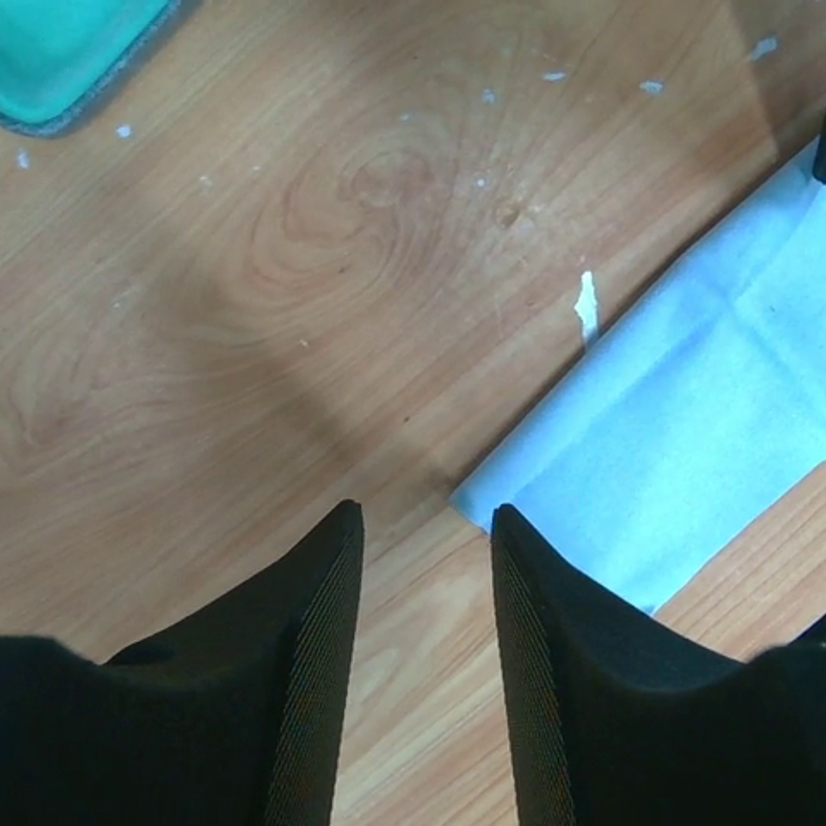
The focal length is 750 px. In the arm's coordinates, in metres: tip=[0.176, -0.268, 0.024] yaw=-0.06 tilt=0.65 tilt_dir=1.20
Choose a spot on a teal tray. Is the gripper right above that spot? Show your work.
Teal tray: pixel (35, 59)
Going straight down, the gripper lands at: (406, 484)
Offset right in the picture ~ -0.065 m
Offset up in the picture ~ 0.081 m
Picture right, in the arm's axes = (cos(yaw), sin(yaw)) = (cos(-0.06), sin(-0.06)) = (0.998, -0.060)
Picture up, in the arm's axes = (-sin(yaw), cos(yaw)) = (0.060, 0.998)
Move = offset right * picture right + offset up * picture up = -0.065 * (0.998, -0.060) + 0.081 * (0.060, 0.998) = (-0.060, 0.085) m
Goal = tip + move = (0.176, -0.268) + (-0.060, 0.085) = (0.116, -0.183) m
Distance to move = sqrt((-0.060)**2 + 0.085**2) = 0.104 m
Lined up (within 0.02 m)? 0.104 >= 0.02, so no
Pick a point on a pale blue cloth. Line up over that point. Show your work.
Pale blue cloth: pixel (715, 396)
Going straight down, the gripper lands at: (406, 484)
Offset right in the picture ~ 0.073 m
Offset up in the picture ~ 0.018 m
Picture right, in the arm's axes = (cos(yaw), sin(yaw)) = (cos(-0.06), sin(-0.06)) = (0.998, -0.060)
Picture up, in the arm's axes = (-sin(yaw), cos(yaw)) = (0.060, 0.998)
Move = offset right * picture right + offset up * picture up = 0.073 * (0.998, -0.060) + 0.018 * (0.060, 0.998) = (0.074, 0.014) m
Goal = tip + move = (0.176, -0.268) + (0.074, 0.014) = (0.250, -0.254) m
Distance to move = sqrt(0.074**2 + 0.014**2) = 0.075 m
Lined up already (within 0.02 m)? 0.075 >= 0.02, so no
